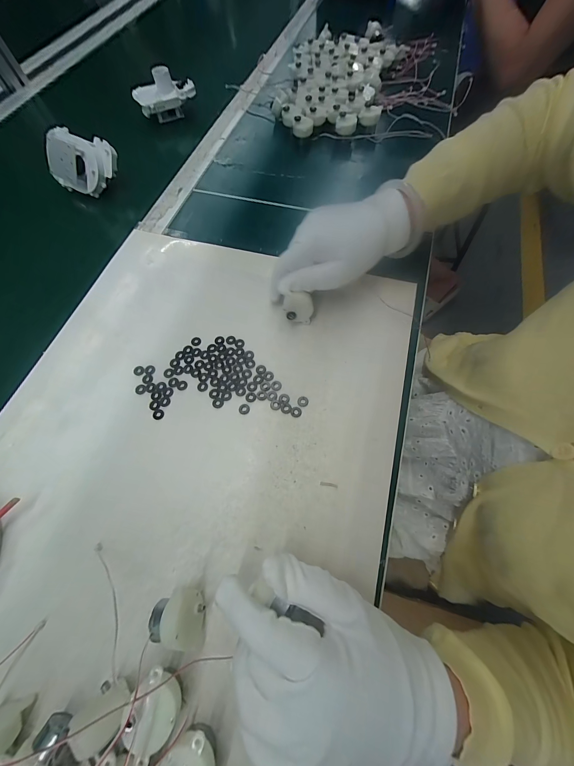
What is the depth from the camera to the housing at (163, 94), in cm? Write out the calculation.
Edge pixels: (132, 89), (182, 117)
Physical span across the line of sight ~ 9.9 cm
Apparent span = sqrt((182 - 132)**2 + (117 - 89)**2) = 57 px
Focal length ~ 270 px
Depth = focal length * physical span / apparent span = 270 * 9.9 / 57 = 46.9 cm
